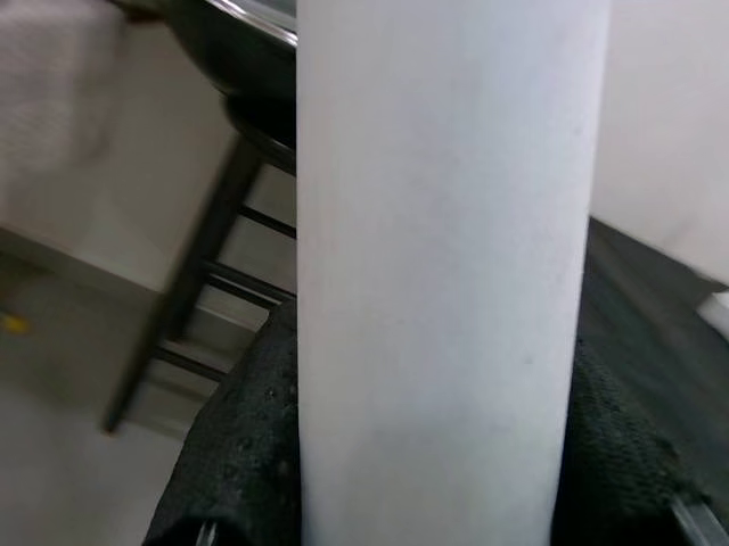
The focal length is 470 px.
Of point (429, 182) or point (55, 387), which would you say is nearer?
point (429, 182)

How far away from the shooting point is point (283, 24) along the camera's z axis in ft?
1.55

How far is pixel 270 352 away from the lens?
0.07 m

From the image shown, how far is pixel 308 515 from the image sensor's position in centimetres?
6.2

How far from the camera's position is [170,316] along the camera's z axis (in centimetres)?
74.6

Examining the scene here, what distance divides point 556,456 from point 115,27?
676mm

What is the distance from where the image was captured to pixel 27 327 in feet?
2.92

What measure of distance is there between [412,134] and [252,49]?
47.8 centimetres

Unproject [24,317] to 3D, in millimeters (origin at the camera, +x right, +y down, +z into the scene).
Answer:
(-682, 90, 899)

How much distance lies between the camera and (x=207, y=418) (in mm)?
62

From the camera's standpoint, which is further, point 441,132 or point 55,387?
point 55,387

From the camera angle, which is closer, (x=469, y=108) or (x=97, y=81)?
(x=469, y=108)

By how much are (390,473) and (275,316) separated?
0.112ft

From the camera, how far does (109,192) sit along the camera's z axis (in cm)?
87.8

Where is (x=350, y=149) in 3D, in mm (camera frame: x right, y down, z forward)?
(-3, -14, 55)

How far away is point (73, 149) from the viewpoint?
1.882 feet

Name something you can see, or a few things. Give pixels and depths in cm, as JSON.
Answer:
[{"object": "leg", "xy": [443, 261], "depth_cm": 5.2}]
